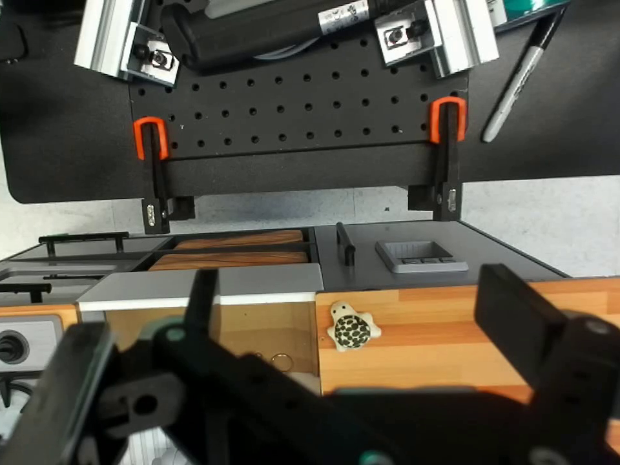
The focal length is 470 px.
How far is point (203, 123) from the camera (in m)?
0.455
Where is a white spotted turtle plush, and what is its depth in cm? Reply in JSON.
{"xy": [356, 328], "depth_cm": 61.1}
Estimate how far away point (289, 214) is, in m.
1.229
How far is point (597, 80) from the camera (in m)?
0.430
